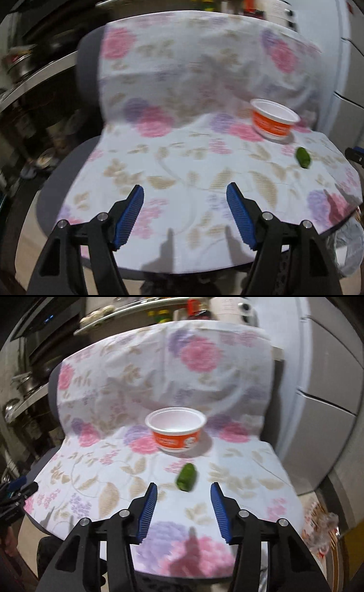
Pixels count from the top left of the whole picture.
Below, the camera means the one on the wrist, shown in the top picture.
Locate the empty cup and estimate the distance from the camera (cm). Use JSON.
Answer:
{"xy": [273, 121], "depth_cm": 31.1}

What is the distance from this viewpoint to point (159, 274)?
0.139 metres

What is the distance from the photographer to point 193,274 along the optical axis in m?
0.141

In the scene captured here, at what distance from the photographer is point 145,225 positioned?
19.6cm

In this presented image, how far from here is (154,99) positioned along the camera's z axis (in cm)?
38.3

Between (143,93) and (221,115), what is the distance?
0.236m

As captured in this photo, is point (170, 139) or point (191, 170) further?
point (170, 139)

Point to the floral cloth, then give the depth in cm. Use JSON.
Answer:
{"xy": [185, 156], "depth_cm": 31.2}

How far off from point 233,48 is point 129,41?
0.284 metres

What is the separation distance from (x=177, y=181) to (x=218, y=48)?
340 millimetres

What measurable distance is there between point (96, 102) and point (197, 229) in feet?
1.384

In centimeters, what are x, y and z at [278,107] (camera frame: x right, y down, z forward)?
(29.5, -12.4, 38.0)

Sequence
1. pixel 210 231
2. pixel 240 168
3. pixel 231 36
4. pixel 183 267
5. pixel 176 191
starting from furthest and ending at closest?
pixel 231 36 → pixel 240 168 → pixel 176 191 → pixel 210 231 → pixel 183 267

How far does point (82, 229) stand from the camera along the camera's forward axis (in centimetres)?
6.2

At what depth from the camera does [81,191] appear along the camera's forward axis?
0.798 ft

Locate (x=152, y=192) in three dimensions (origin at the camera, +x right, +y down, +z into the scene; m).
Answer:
(-0.051, 0.078, 0.245)

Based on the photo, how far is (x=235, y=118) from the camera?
43.3 cm

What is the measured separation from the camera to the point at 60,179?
0.263m

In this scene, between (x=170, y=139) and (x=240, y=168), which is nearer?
(x=240, y=168)
